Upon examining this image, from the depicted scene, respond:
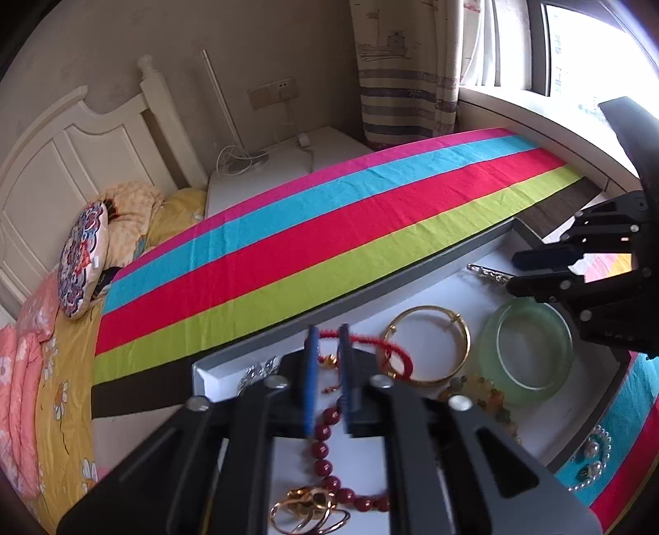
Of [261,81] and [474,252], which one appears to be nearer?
[474,252]

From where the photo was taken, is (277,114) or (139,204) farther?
(277,114)

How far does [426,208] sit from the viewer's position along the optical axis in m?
0.256

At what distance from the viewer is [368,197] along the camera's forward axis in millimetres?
285

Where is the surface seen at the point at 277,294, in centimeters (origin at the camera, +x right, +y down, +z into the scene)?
(-4.5, 2.0, 22.1)

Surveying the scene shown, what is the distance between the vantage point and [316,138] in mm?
821

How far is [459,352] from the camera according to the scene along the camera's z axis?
149 mm

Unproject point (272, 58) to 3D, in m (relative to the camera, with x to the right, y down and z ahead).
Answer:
(-0.197, -0.747, 0.647)

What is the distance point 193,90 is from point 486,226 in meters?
0.945

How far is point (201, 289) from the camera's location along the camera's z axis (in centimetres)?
24.6

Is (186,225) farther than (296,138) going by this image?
No

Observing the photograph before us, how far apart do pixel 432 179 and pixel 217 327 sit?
0.296 meters

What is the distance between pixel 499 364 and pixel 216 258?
0.937 feet

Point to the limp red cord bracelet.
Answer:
(405, 361)

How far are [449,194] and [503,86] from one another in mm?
621

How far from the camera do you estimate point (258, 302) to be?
8.66 inches

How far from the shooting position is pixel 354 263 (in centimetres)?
22.6

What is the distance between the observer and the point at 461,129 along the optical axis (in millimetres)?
515
